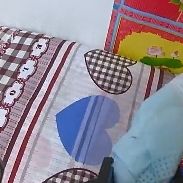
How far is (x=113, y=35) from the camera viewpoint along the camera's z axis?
10.86 inches

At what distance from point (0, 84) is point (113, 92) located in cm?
14.7

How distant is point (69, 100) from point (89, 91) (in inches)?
1.10

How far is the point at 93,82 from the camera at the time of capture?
26.8 centimetres

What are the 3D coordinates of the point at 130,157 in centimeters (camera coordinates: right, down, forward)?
(1.9, 3.3, 10.0)

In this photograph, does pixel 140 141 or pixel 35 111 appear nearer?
pixel 140 141

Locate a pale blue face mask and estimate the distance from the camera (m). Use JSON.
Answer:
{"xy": [164, 126], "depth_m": 0.099}

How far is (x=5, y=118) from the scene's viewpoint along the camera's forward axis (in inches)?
9.03

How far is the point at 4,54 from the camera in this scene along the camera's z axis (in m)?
0.286

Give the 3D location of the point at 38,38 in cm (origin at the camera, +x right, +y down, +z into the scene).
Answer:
(-8.0, -7.8, 30.0)

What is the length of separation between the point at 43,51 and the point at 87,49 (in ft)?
0.203

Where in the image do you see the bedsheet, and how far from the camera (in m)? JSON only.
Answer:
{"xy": [15, 95], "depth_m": 0.247}

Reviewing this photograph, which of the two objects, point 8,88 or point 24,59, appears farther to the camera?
point 24,59

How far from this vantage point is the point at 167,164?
3.69 inches

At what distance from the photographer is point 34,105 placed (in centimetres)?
24.2

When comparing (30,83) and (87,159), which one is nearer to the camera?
(87,159)

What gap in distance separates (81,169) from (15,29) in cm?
23.9

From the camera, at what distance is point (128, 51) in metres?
0.290

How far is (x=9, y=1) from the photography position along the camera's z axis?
286 mm
